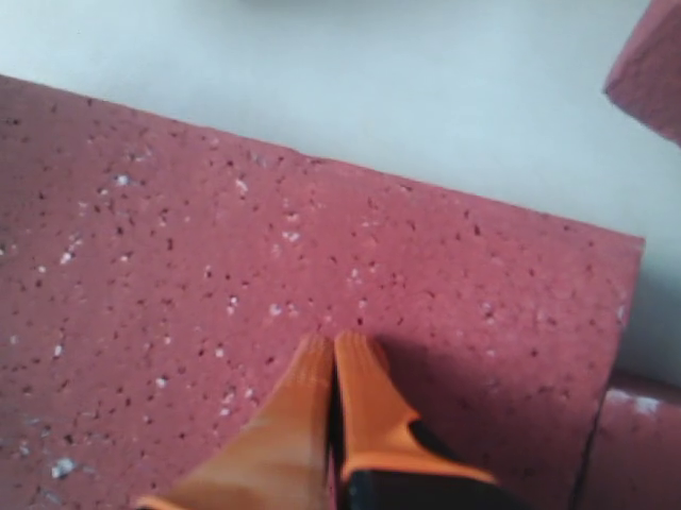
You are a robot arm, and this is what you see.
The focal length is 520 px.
Prompt: Is the spot at (x=391, y=415) less than 0.04 m out from the lens? Answer yes or no.
Response: no

Prompt: The spot at (x=335, y=459) vs the spot at (x=90, y=165): is the first one nearer the camera? Answer yes or no.
Response: yes

Prompt: which one closer to camera, the spot at (x=447, y=299) or the spot at (x=21, y=46)?
Response: the spot at (x=447, y=299)

Prompt: How far does the spot at (x=476, y=366) lie from the point of view of this shot? Report lengths in m.
Response: 0.120 m

Prompt: The spot at (x=327, y=215) closer than 0.08 m to the lens? Answer yes or no.
Response: no

